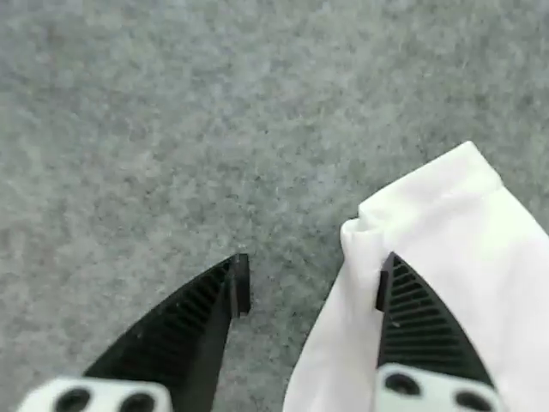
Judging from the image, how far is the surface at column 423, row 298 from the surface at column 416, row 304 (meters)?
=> 0.004 meters
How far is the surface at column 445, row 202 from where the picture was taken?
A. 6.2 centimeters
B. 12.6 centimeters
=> B
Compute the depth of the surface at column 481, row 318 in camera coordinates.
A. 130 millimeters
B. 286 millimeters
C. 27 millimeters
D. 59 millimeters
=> A
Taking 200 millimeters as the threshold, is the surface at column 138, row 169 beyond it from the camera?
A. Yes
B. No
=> B
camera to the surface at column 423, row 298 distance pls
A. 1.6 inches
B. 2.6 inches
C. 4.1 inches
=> C
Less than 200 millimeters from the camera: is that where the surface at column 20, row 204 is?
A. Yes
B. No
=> A
